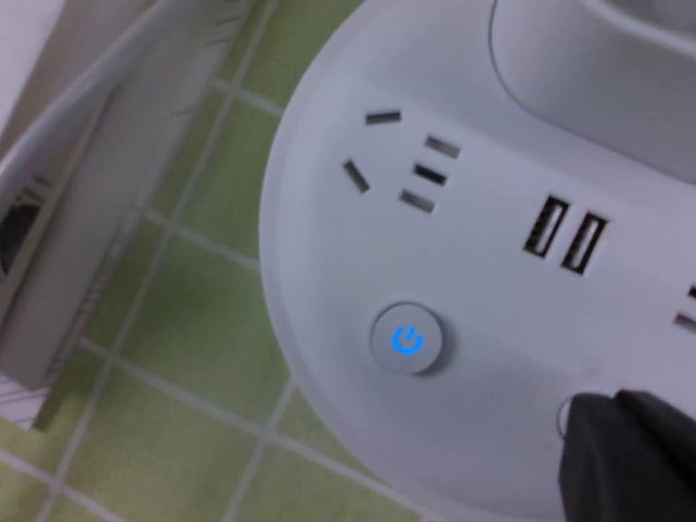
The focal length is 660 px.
How far is the spot at (87, 41) to the lit button located at (406, 340)? Not visible? Then just say absent. Answer: 9.7 cm.
Taking depth into account, what's the distance between the spot at (555, 439) and the spot at (262, 337)? Answer: 8.0 cm.
How far would I have to move to get from the spot at (376, 271) to the spot at (434, 178) in a straight line? Answer: 2.5 cm.
